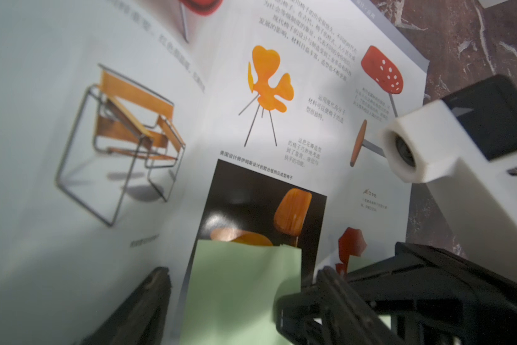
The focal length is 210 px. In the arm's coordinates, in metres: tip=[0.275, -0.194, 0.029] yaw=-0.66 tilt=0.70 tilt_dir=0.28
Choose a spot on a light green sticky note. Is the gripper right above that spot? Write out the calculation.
Light green sticky note: at (241, 294)
Going straight down, the gripper lands at: (230, 262)
Error right in the image: about 0.006 m
Error up in the image: about -0.016 m
Image right, in the arm's axes = (cos(yaw), sin(yaw)) = (cos(-0.66), sin(-0.66)) = (0.790, -0.613)
Image up, in the arm's axes = (-sin(yaw), cos(yaw)) = (0.613, 0.790)
Move = error right * image right + error up * image up = 0.006 * (0.790, -0.613) + (-0.016) * (0.613, 0.790) = (-0.005, -0.016) m
Target = tip + move = (0.275, -0.194) + (-0.005, -0.016) = (0.270, -0.210) m
Distance to move = sqrt((-0.005)^2 + (-0.016)^2) = 0.017 m
Lined up (within 0.02 m)? 0.017 < 0.02, so yes
